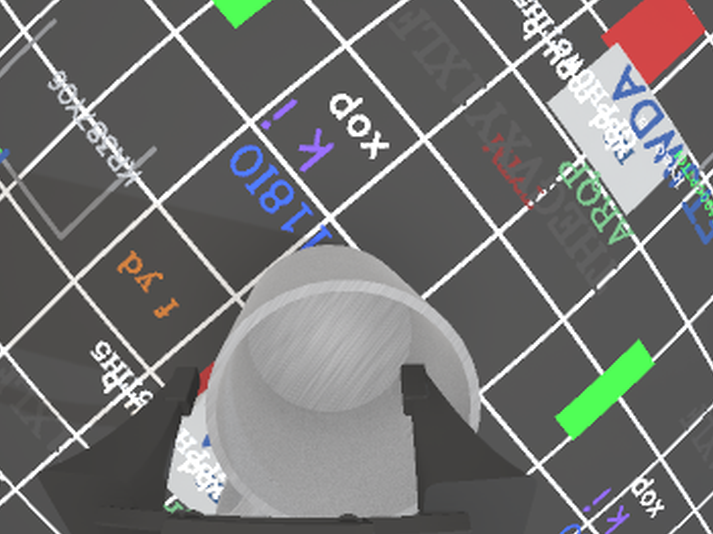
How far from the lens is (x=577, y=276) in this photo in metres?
0.270

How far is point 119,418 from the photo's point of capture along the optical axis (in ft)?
0.854

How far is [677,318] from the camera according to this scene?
0.913 feet

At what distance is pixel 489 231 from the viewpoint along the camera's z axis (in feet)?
0.864

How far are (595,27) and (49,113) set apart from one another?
10.25 inches

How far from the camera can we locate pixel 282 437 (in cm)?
21.9

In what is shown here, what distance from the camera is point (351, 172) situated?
10.04 inches

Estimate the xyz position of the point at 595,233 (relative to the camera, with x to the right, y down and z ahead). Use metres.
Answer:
(0.114, -0.015, 0.268)

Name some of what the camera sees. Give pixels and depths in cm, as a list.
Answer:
- mug [328,390]: 26.2 cm

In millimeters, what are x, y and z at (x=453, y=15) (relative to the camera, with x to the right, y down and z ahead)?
(44, -113, 250)

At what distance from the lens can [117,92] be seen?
0.792 feet

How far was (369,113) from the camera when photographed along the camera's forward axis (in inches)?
9.93
